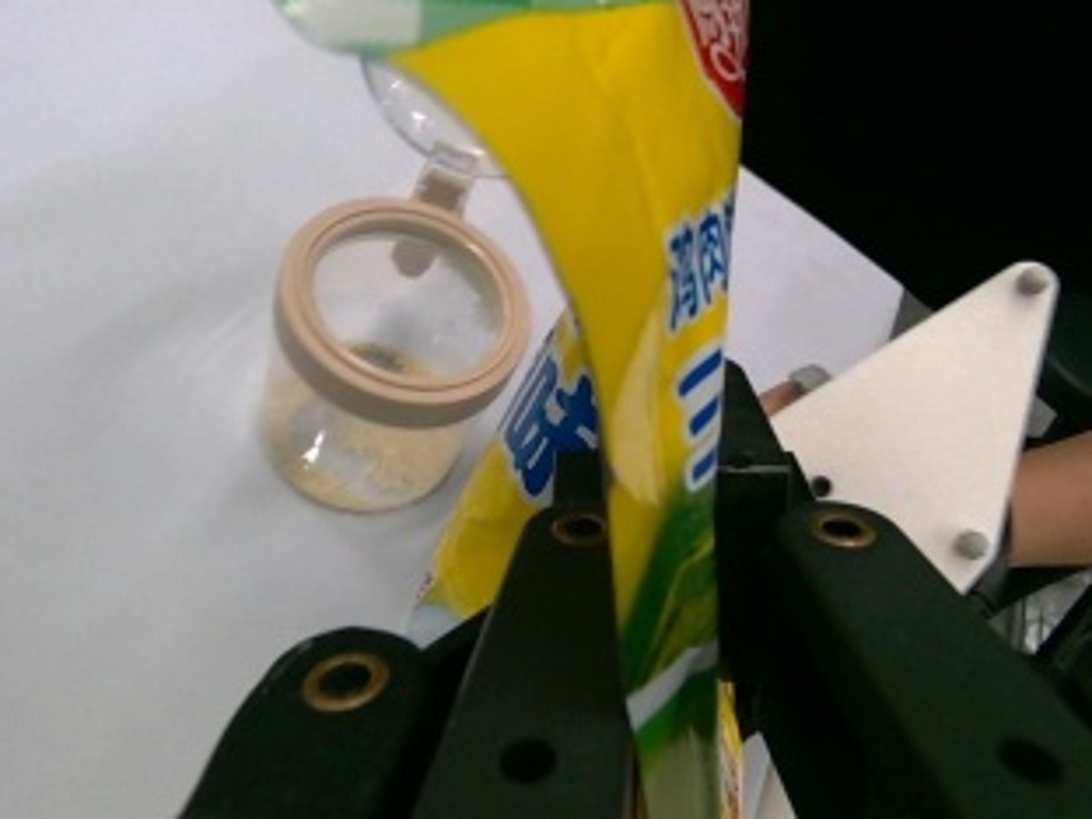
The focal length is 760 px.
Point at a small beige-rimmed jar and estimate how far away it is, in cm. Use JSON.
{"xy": [400, 302], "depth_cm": 28.0}
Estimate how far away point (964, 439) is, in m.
0.148
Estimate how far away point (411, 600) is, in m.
0.285
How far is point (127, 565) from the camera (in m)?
0.253
